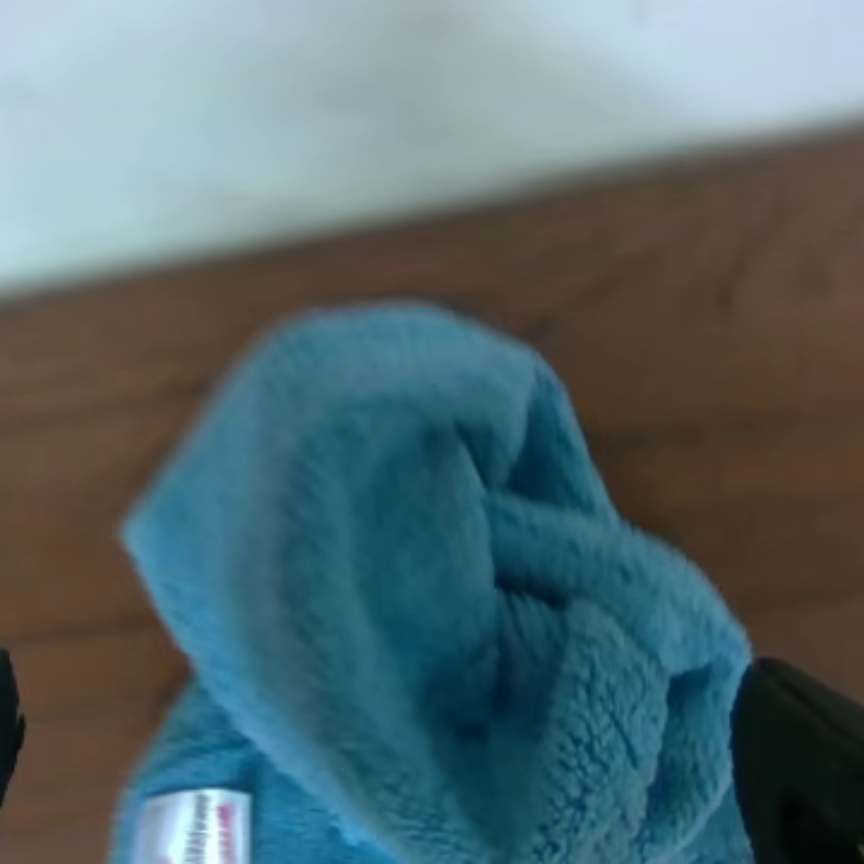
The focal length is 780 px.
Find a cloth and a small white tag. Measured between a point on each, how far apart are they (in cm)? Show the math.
Cloth: pixel (469, 656), depth ≈ 16.8 cm
Small white tag: pixel (193, 824), depth ≈ 18.7 cm
Offset across the image ≈ 7.9 cm
Depth offset = 18.7 - 16.8 = 1.9 cm
Distance = √(offset across the image² + depth offset²) = √(7.9² + 1.9²) = 8.1 cm
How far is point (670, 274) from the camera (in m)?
0.271
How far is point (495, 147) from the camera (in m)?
0.275
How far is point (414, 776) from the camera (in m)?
0.152
